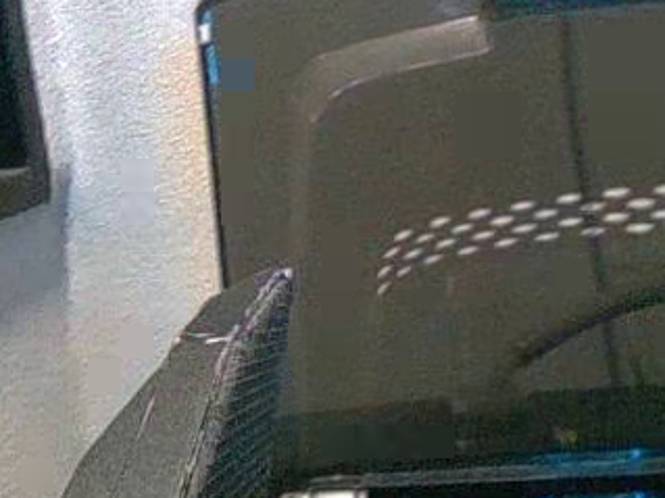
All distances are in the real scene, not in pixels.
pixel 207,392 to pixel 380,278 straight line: 32.8 cm.
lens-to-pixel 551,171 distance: 39.6 cm.
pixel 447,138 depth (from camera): 39.8 cm.
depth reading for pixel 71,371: 62.6 cm.
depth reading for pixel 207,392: 8.5 cm.
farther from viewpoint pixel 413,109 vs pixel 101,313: Pixel 101,313.
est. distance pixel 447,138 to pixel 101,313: 32.1 cm.
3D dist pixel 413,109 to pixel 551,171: 7.2 cm.
